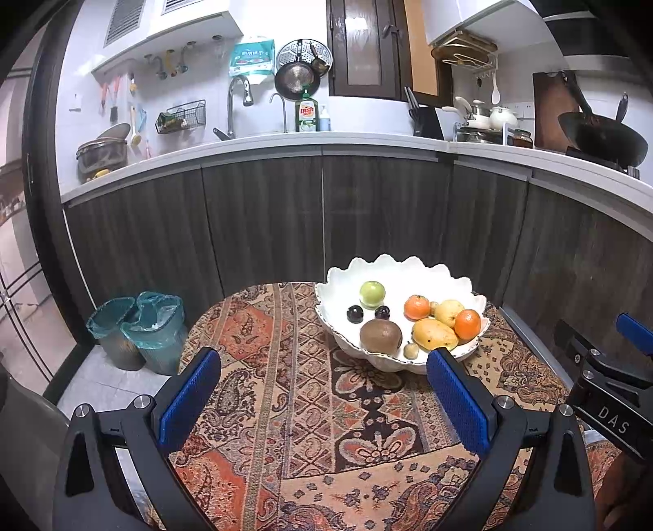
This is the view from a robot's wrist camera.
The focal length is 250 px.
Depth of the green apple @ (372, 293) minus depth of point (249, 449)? 0.212 m
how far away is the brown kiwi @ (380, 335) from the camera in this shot 0.327 m
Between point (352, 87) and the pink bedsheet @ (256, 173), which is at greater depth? no pink bedsheet in this image
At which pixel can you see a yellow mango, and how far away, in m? (434, 335), 0.335 m
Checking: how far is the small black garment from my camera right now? not in the image
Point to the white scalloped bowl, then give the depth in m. (412, 271), 0.487 m
